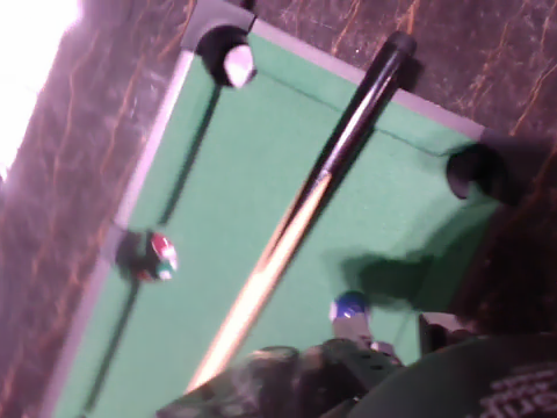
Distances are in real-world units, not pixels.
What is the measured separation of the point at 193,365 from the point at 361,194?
0.161m

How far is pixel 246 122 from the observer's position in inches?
13.40

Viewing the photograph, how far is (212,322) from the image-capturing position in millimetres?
352

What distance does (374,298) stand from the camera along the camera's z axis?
32.4cm

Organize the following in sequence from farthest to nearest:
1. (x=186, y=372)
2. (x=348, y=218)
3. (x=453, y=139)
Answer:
(x=186, y=372)
(x=348, y=218)
(x=453, y=139)

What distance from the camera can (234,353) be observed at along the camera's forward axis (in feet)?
1.128

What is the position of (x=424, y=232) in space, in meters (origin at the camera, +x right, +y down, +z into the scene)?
(0.089, 0.015, 0.317)

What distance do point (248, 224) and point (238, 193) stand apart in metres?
0.021

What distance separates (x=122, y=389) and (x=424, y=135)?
0.265 meters

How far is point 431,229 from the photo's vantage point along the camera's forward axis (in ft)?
1.038

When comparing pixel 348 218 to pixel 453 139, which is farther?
pixel 348 218

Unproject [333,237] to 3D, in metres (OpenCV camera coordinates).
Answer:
(0.035, 0.018, 0.328)

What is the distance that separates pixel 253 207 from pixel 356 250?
0.236 feet

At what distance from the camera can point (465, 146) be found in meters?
0.308

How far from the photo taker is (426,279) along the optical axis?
1.041ft

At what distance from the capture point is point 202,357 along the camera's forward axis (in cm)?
35.4

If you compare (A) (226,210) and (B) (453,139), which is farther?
(A) (226,210)

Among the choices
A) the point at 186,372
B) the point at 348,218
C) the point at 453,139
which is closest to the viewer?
the point at 453,139

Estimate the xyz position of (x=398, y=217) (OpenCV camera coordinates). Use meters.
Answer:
(0.074, 0.005, 0.320)

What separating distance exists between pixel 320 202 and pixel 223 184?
0.066 metres

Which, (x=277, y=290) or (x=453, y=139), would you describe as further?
(x=277, y=290)

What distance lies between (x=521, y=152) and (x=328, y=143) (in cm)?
12.9

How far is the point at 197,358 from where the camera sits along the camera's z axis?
1.166ft
